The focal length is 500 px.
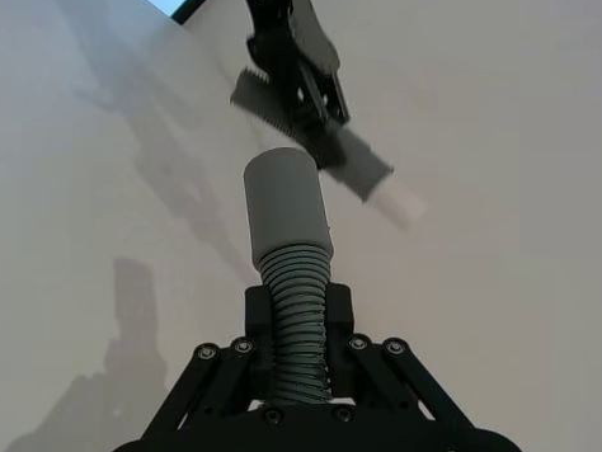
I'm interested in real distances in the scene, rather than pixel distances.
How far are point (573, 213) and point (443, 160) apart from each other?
0.476 feet

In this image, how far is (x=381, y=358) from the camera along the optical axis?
148 mm

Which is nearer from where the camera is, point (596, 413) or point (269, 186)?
point (269, 186)

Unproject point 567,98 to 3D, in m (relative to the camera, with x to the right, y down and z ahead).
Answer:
(0.255, -0.122, 0.491)

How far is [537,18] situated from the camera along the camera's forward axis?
0.515m

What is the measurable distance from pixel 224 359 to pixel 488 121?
1.548ft

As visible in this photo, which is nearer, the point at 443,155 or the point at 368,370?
the point at 368,370

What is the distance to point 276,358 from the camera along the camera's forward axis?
15.6cm

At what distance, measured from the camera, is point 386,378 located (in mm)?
142

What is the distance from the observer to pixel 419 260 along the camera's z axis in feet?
1.822

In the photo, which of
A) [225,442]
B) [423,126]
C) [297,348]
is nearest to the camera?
[225,442]

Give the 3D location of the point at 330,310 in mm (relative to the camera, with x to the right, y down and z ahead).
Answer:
(9, 27, 160)

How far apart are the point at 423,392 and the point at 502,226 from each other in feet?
1.328

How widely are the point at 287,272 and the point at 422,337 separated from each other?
403 mm

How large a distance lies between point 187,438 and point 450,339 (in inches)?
17.57

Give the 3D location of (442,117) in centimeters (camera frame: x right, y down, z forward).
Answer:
(15.6, -12.0, 56.1)

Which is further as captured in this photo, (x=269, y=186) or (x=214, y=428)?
(x=269, y=186)

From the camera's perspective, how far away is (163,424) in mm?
124

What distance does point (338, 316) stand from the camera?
6.21 inches

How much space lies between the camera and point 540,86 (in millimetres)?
506

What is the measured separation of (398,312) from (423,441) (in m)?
0.459

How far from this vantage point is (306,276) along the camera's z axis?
0.167 m

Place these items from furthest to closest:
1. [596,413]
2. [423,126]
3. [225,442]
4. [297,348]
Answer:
[423,126] → [596,413] → [297,348] → [225,442]
